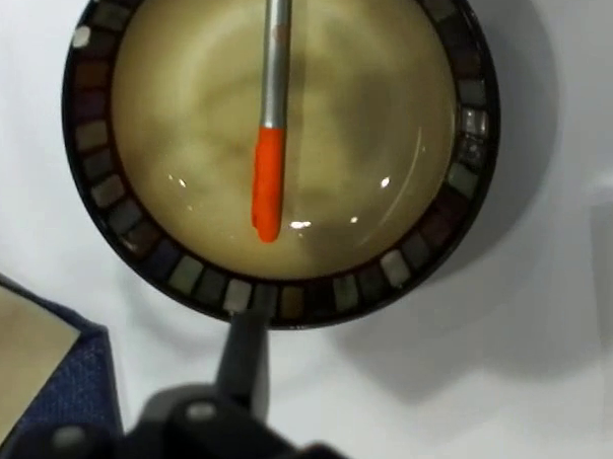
Are the camera and the spot at [339, 106] separated by more than 59 cm? (yes/no)
=> no
What depth does the camera see the spot at [468, 68] at (cm)? Roughly is fine.
=> 34 cm
In this picture, how far from the camera is the spot at [235, 106] (cm)? Roughly is fine.
=> 39 cm
If I'm looking through this camera, how far away is the spot at [118, 119] (cm)? Roughly is fine.
=> 36 cm
What's the depth to the spot at [414, 164] (cm)? Roughly is fine.
=> 38 cm
